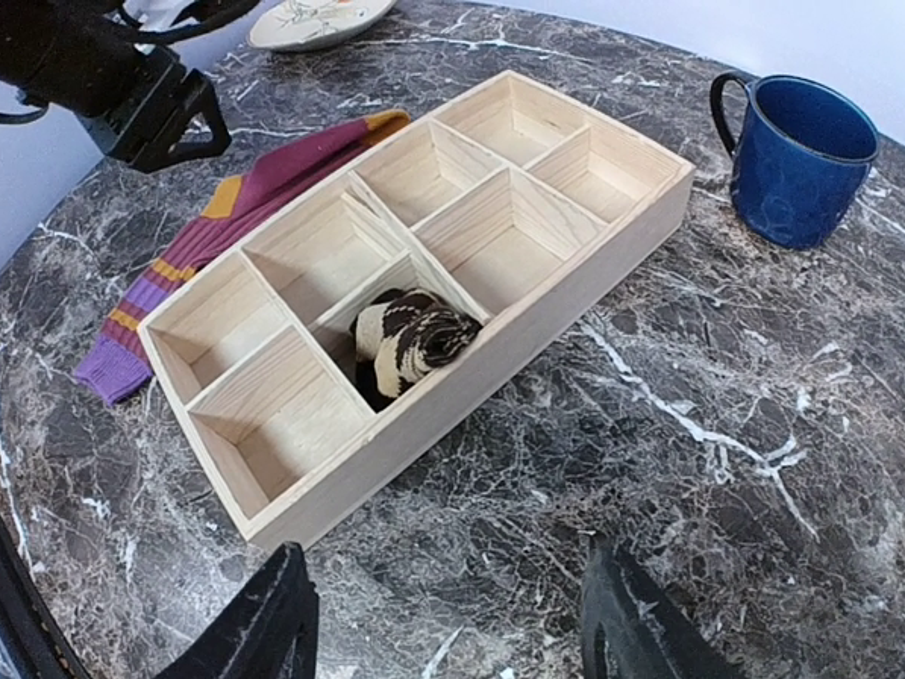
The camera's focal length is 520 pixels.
If the camera swivels sideways, in which direction, right or left, is the dark blue mug lost before it is ever centred? left
Which way should the camera pan to push the dark blue mug out of the frame as quickly as possible: left or right? left
